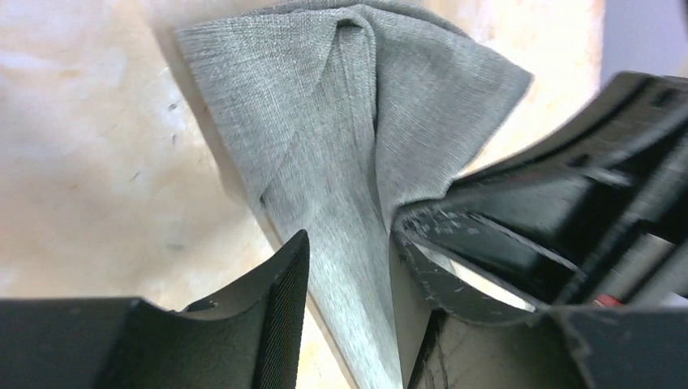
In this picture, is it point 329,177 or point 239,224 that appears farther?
point 329,177

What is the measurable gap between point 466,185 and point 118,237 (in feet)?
0.471

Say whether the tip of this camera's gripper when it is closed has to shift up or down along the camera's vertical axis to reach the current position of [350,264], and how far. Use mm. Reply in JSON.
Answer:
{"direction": "down", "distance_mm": 22}

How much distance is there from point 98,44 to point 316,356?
0.623 feet

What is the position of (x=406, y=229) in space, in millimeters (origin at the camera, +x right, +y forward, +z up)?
(27, 167, -17)

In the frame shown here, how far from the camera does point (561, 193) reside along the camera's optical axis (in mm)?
144

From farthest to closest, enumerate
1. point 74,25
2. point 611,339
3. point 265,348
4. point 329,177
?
point 329,177 > point 74,25 > point 265,348 > point 611,339

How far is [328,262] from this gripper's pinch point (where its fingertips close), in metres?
0.052

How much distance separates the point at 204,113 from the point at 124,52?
0.108ft

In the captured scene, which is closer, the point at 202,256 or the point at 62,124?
the point at 62,124

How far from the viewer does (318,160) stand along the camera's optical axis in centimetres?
17.9

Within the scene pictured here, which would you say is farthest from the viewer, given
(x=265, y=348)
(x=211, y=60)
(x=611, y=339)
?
(x=211, y=60)

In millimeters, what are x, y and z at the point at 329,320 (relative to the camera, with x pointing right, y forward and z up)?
(-12, 211, -76)

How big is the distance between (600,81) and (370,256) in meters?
0.449

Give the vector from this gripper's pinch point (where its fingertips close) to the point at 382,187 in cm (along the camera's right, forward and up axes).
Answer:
(1.6, 2.8, 2.3)

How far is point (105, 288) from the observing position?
13.0 cm

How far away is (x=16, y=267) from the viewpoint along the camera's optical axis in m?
0.112

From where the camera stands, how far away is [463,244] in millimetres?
162

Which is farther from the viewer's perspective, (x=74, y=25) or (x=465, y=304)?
(x=74, y=25)

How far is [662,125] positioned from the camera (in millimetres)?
118

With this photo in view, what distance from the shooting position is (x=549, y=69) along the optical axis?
347 mm

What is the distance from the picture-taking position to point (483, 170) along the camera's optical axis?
16.5cm

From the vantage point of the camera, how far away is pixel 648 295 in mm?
130

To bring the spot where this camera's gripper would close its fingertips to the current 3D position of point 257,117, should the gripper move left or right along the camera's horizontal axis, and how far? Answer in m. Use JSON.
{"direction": "left", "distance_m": 0.039}

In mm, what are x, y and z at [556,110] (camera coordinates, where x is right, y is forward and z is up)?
(225, 379, 92)

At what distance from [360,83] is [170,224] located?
111mm
